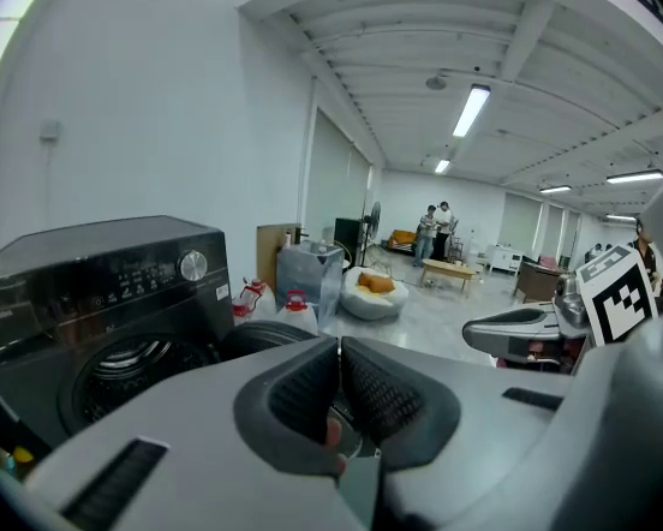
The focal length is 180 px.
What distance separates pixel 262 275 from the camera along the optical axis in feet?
5.561

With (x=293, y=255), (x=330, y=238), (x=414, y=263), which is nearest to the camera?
(x=293, y=255)

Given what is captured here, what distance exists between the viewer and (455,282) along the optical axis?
3.551m

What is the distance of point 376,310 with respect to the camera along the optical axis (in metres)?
2.036

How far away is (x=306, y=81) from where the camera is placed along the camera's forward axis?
1.406m

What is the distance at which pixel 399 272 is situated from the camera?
3845mm

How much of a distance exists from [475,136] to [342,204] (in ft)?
9.562

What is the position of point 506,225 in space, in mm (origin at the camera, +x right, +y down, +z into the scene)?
(5372, -1110, 4138)

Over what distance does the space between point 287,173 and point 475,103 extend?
86.49 inches

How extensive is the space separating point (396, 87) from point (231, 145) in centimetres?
226.9

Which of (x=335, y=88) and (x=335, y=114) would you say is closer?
(x=335, y=88)

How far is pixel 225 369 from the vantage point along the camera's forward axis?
0.072 meters

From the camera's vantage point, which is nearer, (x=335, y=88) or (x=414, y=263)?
(x=335, y=88)

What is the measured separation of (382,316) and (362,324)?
0.878 feet

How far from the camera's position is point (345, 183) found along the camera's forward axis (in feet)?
11.298

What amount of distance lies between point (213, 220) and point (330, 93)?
87.80 inches

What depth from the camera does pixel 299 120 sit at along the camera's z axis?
155.5cm

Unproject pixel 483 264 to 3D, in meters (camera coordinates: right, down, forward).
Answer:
(4.714, 0.082, 4.641)

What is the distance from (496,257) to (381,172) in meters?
4.545

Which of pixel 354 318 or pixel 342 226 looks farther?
pixel 342 226

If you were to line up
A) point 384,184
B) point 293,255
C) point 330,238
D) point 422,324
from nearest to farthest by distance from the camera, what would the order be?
point 293,255
point 422,324
point 330,238
point 384,184

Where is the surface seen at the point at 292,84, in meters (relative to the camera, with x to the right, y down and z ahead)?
(-0.405, -1.761, 1.264)

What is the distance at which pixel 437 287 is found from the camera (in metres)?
3.256
